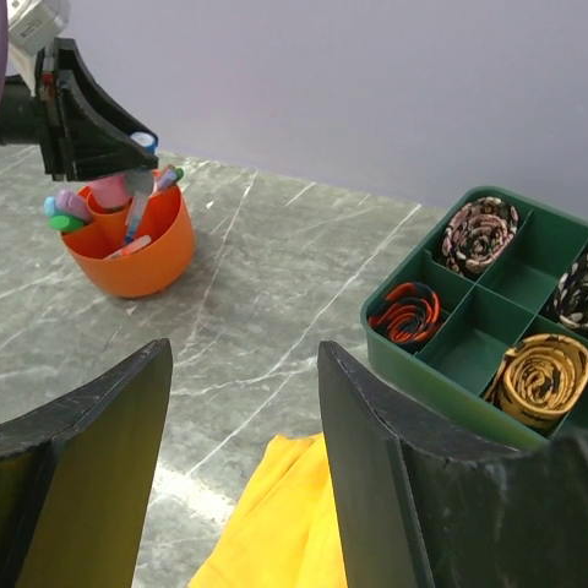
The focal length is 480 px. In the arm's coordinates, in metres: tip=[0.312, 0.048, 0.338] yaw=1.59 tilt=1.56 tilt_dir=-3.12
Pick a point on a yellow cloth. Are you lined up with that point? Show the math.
Yellow cloth: pixel (278, 542)
Going straight down, the gripper lands at: (308, 549)
Offset right in the picture: about -0.025 m
Offset up in the picture: about 0.008 m
Picture right, in the arm's axes = (cos(yaw), sin(yaw)) = (cos(1.59), sin(1.59)) = (-0.019, 1.000)
Picture up, in the arm's axes = (-sin(yaw), cos(yaw)) = (-1.000, -0.019)
Move = offset right * picture right + offset up * picture up = -0.025 * (-0.019, 1.000) + 0.008 * (-1.000, -0.019) = (-0.008, -0.025) m
Target = tip + move = (0.312, 0.048) + (-0.008, -0.025) = (0.304, 0.023) m
Distance to move = sqrt((-0.008)^2 + (-0.025)^2) = 0.026 m
Lined up (within 0.02 m)? 0.026 >= 0.02, so no
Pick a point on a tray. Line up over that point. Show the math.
Tray: pixel (493, 311)
Going straight down, the gripper lands at: (308, 549)
Offset right in the picture: about 0.194 m
Offset up in the picture: about 0.202 m
Picture right, in the arm's axes = (cos(yaw), sin(yaw)) = (cos(1.59), sin(1.59)) = (-0.019, 1.000)
Picture up, in the arm's axes = (-sin(yaw), cos(yaw)) = (-1.000, -0.019)
Move = offset right * picture right + offset up * picture up = 0.194 * (-0.019, 1.000) + 0.202 * (-1.000, -0.019) = (-0.206, 0.190) m
Target = tip + move = (0.312, 0.048) + (-0.206, 0.190) = (0.106, 0.238) m
Distance to move = sqrt((-0.206)^2 + 0.190^2) = 0.280 m
Lined up already (within 0.02 m)? 0.280 >= 0.02, so no
